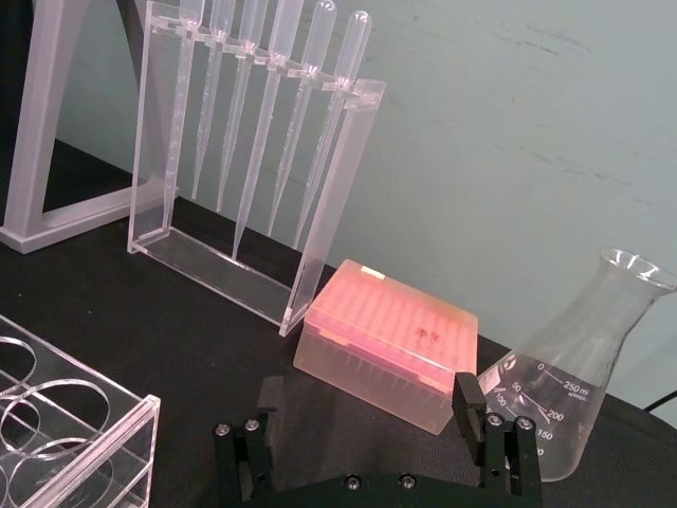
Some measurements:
Could you estimate how far the spot at 657,323 is from the camera? Report lengths in millimeters. Return JSON.
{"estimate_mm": 627}
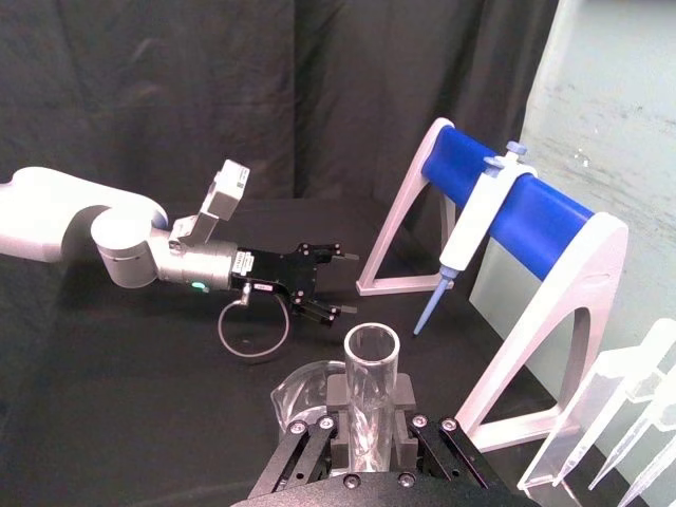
Could you estimate how far the spot at 560,338 is from the camera? Report lengths in millimeters. Return JSON.
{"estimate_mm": 868}
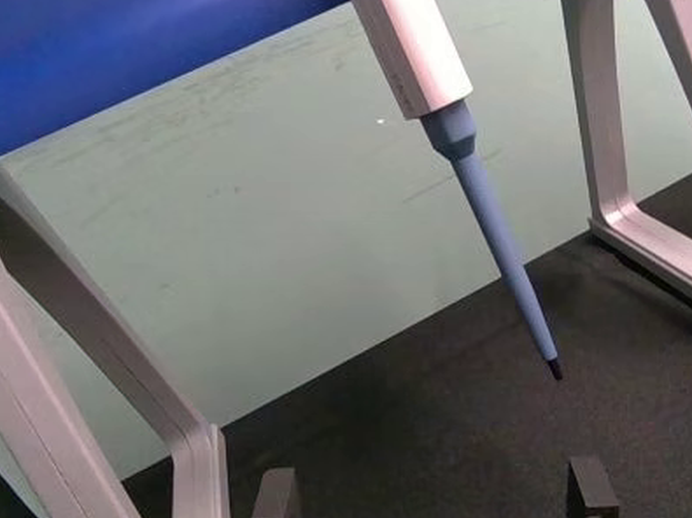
Could you estimate how far the spot at 190,352 is from the camera? Report lengths in millimeters. Return JSON.
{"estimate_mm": 713}
